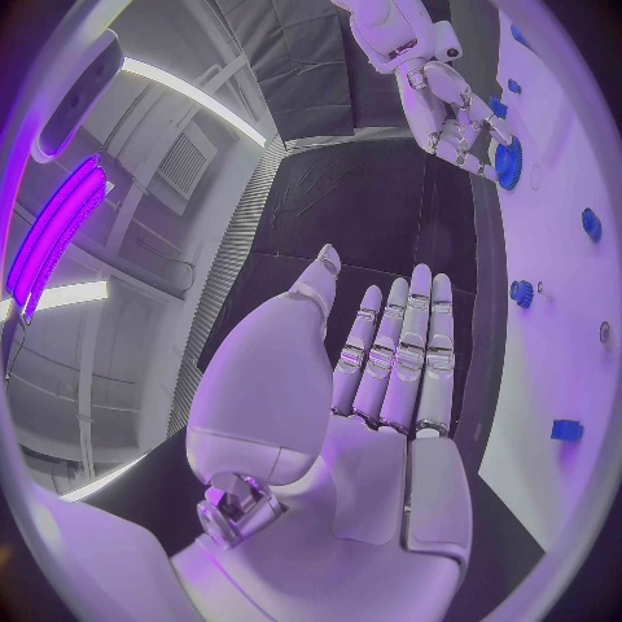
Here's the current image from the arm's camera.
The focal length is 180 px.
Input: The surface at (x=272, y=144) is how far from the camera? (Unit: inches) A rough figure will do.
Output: 59
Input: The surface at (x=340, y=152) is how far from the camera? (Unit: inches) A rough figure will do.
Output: 39
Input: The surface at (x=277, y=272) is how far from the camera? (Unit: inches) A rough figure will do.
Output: 39
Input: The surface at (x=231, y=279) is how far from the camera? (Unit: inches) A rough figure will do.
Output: 48
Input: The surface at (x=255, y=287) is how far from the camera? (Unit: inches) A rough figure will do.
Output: 41
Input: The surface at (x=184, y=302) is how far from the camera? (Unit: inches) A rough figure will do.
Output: 57
